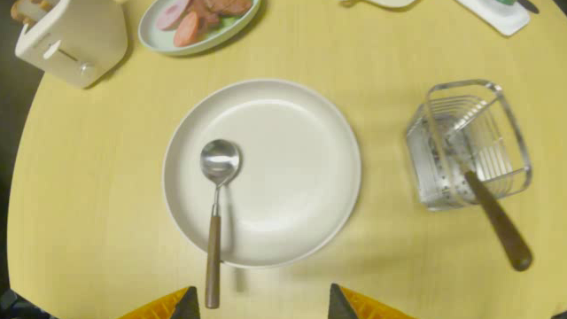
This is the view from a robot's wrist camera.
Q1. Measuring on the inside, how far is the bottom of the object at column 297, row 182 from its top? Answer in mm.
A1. About 23 mm.

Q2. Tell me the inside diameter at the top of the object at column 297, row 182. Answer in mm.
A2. About 200 mm.

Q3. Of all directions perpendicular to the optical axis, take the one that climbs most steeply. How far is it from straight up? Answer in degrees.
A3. About 71°.

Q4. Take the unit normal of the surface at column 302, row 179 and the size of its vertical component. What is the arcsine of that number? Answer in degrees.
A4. About 87°.

